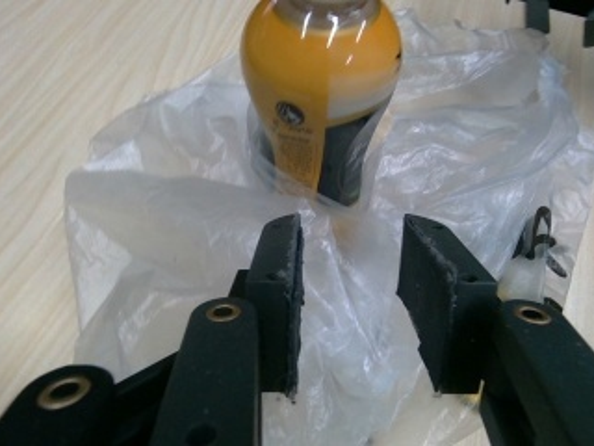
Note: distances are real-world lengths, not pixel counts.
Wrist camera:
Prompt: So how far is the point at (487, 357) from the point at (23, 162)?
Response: 29.6 centimeters.

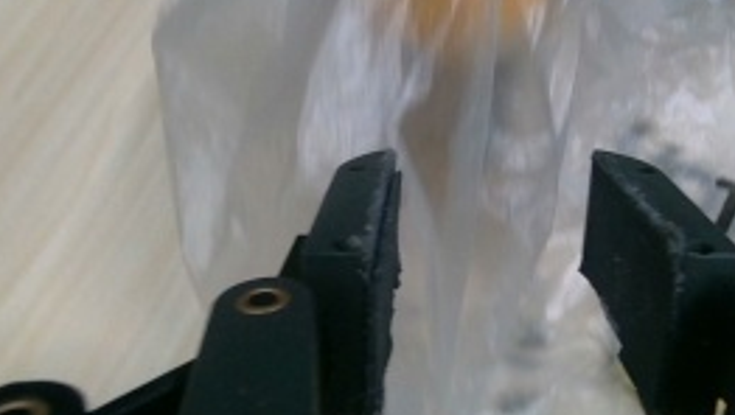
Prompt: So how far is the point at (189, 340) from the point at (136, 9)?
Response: 18.5 centimeters.

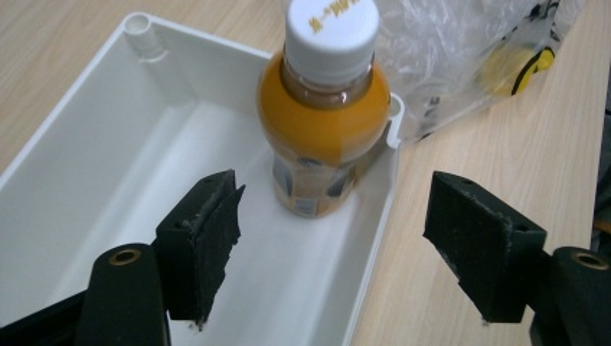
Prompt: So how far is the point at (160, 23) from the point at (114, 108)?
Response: 6.7 centimeters.

